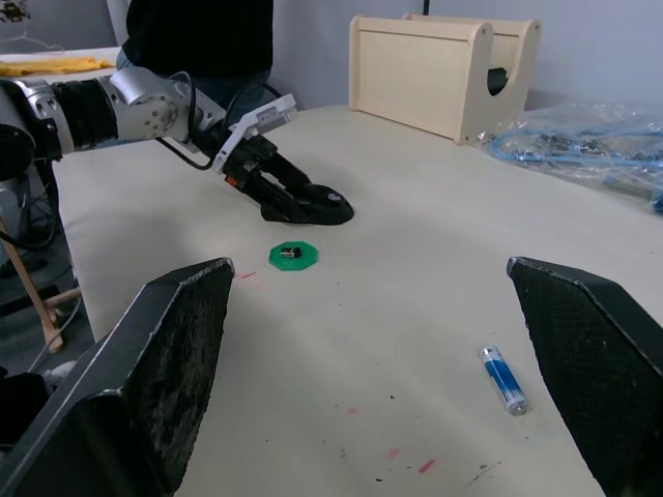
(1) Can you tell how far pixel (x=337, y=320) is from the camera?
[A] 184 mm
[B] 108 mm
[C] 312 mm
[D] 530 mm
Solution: C
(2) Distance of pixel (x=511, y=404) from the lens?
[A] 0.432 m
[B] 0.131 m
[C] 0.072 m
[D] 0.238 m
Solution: D
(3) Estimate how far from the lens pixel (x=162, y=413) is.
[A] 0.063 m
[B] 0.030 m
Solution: A
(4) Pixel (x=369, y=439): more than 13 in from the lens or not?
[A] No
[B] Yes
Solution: A
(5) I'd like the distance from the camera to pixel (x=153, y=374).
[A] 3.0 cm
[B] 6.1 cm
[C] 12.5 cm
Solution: B
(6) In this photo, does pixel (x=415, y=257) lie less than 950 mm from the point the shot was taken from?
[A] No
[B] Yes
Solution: B
